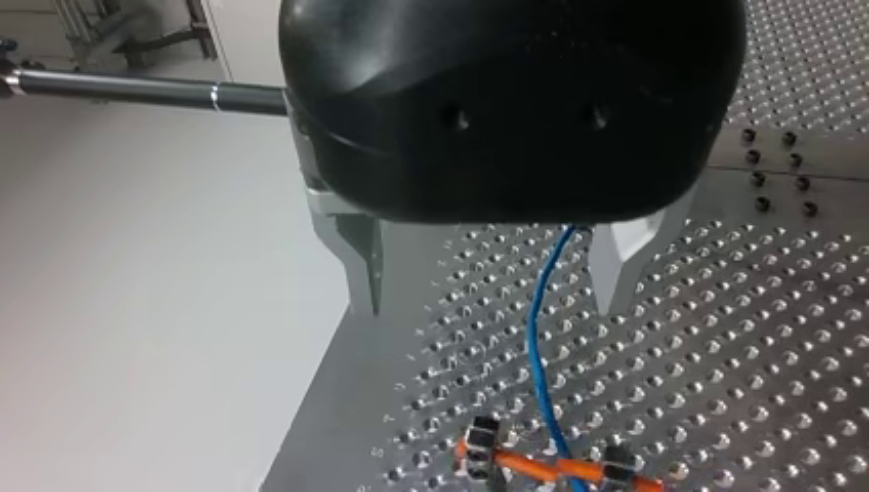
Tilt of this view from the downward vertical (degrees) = 49
